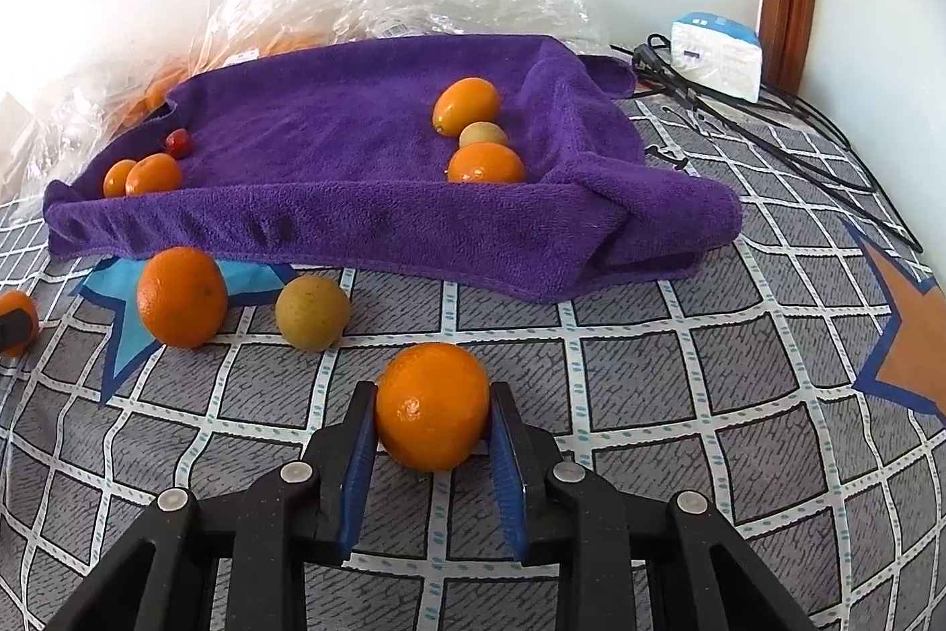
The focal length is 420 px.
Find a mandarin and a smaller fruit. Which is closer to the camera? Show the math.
Mandarin: pixel (433, 387), depth ≈ 10.2 cm
Smaller fruit: pixel (314, 305), depth ≈ 13.7 cm
Depths: 10.2 < 13.7
Answer: mandarin
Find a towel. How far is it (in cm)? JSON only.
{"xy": [317, 159], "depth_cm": 22.6}
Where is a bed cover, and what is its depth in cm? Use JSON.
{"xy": [713, 384], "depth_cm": 11.3}
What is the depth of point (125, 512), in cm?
10.2
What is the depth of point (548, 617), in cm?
7.9
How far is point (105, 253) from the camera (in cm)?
20.2
